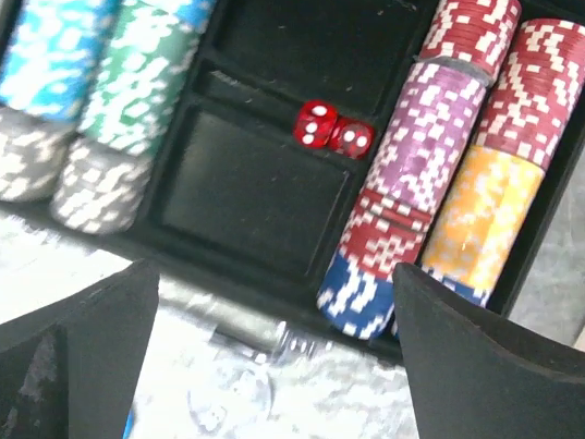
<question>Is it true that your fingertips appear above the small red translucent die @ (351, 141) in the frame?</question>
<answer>no</answer>
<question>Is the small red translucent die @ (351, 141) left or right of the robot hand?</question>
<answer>right</answer>
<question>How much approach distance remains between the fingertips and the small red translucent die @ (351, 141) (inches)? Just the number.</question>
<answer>4.1</answer>
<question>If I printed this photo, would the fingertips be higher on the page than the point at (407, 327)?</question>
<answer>yes</answer>
